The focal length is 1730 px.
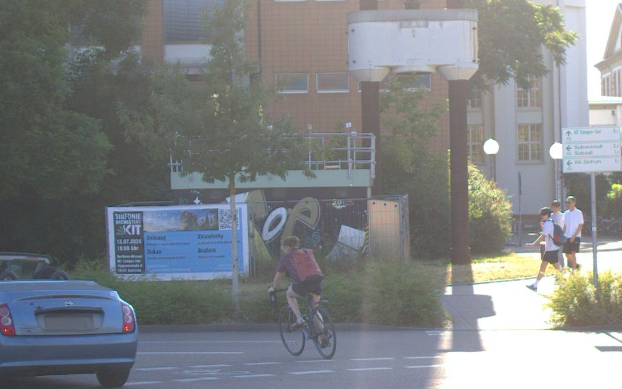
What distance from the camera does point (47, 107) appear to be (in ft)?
138

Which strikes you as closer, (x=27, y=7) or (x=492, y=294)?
(x=492, y=294)

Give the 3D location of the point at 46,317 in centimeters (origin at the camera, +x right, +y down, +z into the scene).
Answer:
(-250, 116, 1641)

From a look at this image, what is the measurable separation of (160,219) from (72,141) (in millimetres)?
3706

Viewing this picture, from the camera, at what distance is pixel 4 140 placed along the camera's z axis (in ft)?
139

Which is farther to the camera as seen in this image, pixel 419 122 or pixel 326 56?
pixel 326 56

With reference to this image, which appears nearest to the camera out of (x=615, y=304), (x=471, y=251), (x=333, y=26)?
(x=615, y=304)

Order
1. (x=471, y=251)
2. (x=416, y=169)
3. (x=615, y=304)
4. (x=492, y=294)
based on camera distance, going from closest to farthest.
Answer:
1. (x=615, y=304)
2. (x=492, y=294)
3. (x=471, y=251)
4. (x=416, y=169)

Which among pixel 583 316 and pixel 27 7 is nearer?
pixel 583 316

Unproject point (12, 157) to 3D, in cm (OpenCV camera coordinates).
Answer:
(-721, -88, 4217)

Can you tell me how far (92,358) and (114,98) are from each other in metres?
35.6

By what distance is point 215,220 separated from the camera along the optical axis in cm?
4037

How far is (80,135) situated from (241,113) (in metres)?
13.3

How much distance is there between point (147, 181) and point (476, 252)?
9.47 meters

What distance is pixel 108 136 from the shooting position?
4379cm

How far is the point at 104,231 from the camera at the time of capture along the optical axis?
1911 inches

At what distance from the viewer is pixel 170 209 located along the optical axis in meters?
40.6

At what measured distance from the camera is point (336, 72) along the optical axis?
6881 cm

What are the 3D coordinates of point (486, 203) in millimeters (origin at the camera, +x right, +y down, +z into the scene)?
(5204, 270, 51189)

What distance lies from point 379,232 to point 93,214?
34.7 feet

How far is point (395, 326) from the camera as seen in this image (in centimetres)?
2936

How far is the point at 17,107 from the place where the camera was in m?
42.0

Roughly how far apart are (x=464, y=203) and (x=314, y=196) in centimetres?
1040
